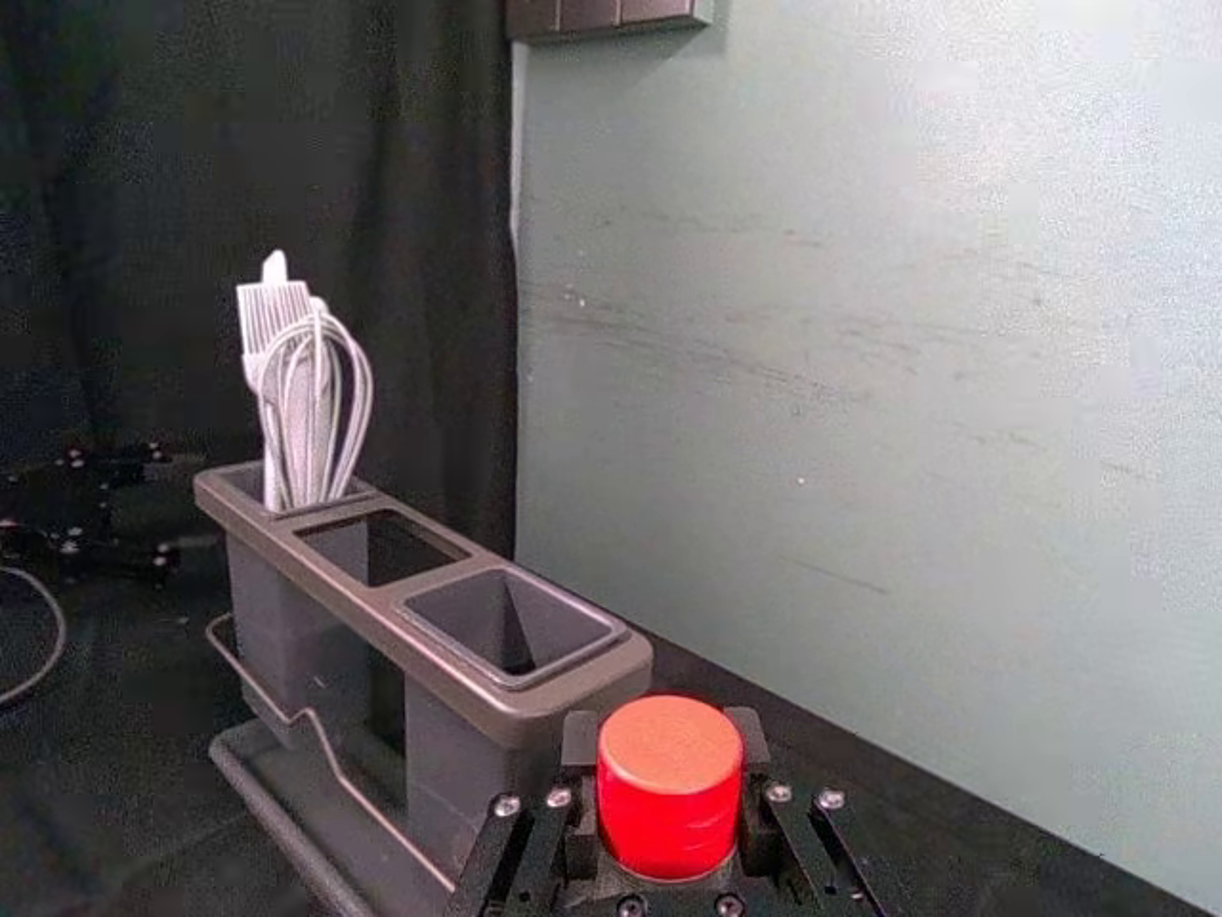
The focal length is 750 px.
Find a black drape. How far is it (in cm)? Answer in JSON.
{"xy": [188, 138], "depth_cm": 76.7}
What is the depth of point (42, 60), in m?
0.68
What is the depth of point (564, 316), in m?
0.95
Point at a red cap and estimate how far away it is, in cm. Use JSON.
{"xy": [669, 749], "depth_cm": 13.1}
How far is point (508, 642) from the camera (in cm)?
28.4
